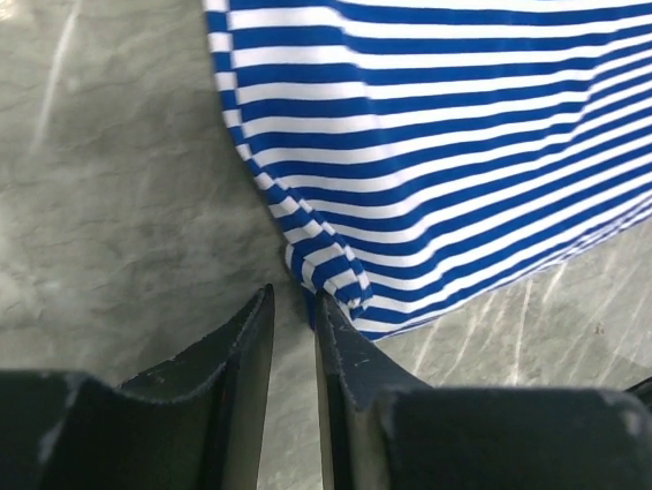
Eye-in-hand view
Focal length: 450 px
how far away is the spot at (540, 102) from the camera in this shot
In centimetres, please. Digits only. 20
Determine whether the spot at (262, 402) is located at a distance greater than 7 cm from the camera. yes
What is the depth value of the spot at (535, 120) in centimetres? Digits only. 20
More than 30 cm between the camera and the spot at (265, 374)? no
Tell me how far into the scene the spot at (168, 61) sits, measured from the camera. In centimetres, please. Digits only. 12
Who's closer to the camera, the spot at (304, 315) or the spot at (76, 21)? spot at (76, 21)
distance from the spot at (265, 374) to the spot at (540, 102) in centimetres? Digits only. 16
